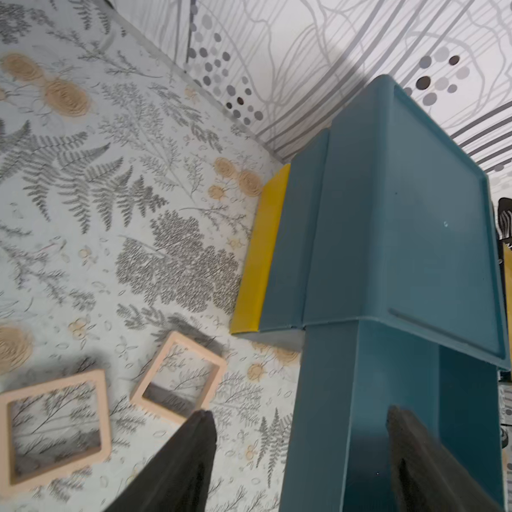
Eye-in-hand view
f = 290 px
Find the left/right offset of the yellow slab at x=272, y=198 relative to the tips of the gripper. left: 3.0 cm
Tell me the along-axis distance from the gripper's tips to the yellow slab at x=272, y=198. about 30.0 cm
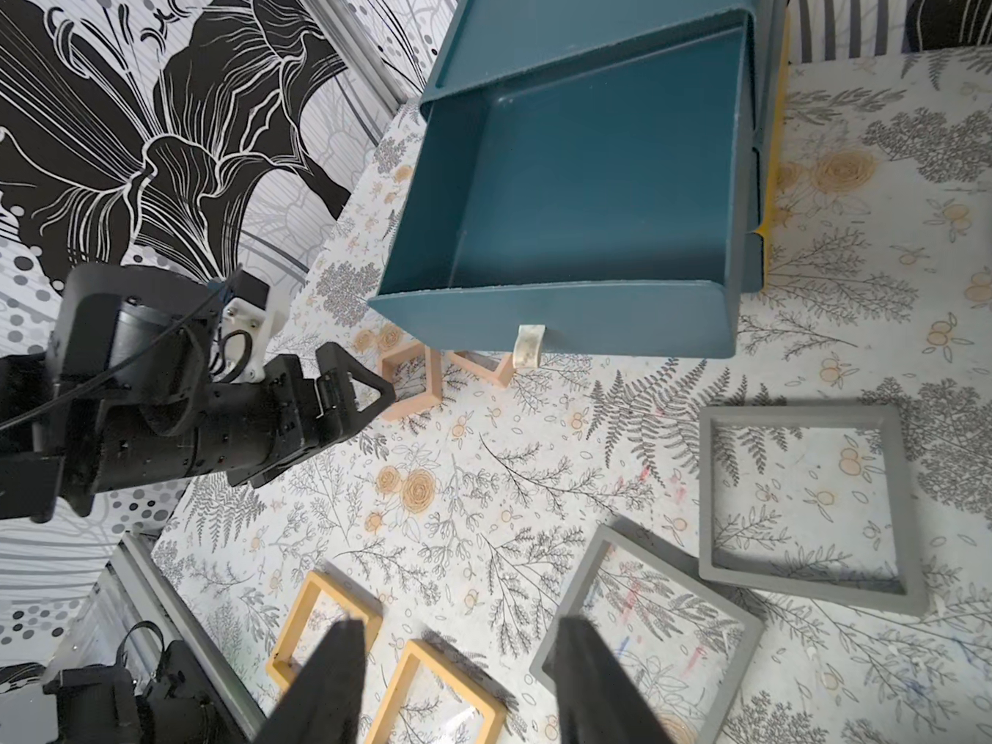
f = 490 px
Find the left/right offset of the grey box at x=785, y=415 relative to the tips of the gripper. right: 21.5 cm
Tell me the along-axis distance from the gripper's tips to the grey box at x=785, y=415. about 21.8 cm
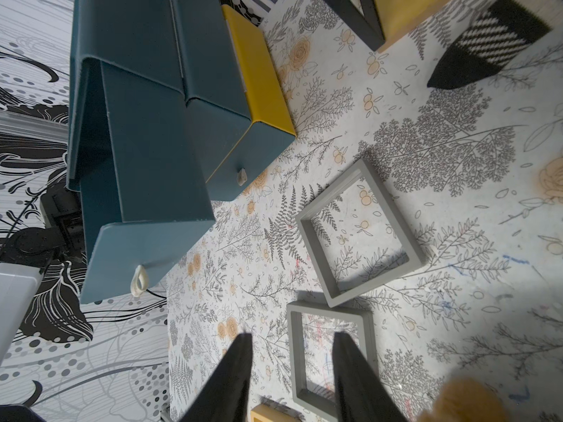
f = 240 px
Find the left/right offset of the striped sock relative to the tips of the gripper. right: 14.3 cm
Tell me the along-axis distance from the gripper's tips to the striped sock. about 12.7 cm
